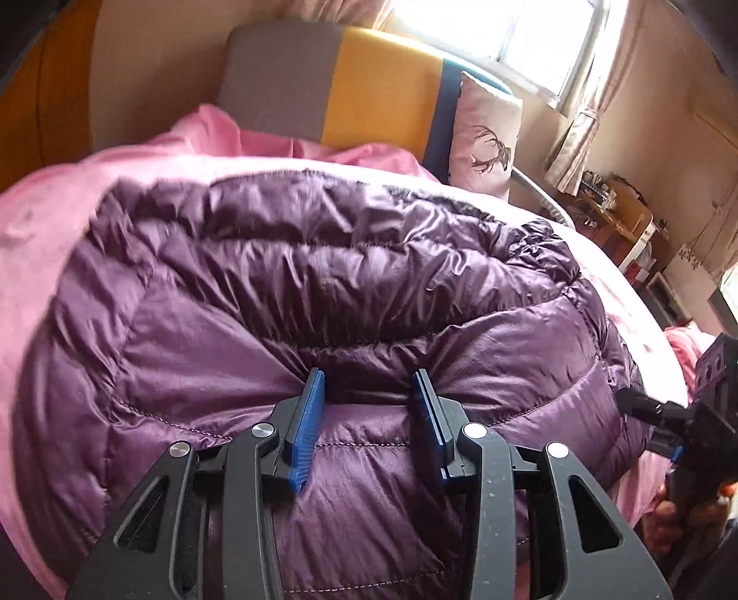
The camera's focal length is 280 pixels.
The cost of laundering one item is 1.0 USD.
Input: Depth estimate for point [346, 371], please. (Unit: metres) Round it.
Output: 0.14 m.
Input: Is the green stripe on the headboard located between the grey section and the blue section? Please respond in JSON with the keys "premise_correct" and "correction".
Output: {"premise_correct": false, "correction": "The section between the grey and blue sections of the headboard is yellow, not green."}
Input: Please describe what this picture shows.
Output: The picture shows the two jaws of a gripper reaching toward a quilted purple item on a pink-covered bed, with a headboard, a window and a cluttered desk area in the background.
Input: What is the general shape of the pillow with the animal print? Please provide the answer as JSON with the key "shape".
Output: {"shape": "rectangular"}
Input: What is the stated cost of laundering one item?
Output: The stated cost of laundering one item is 1.0 USD.
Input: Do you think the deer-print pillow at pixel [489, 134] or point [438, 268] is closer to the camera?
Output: Point [438, 268].
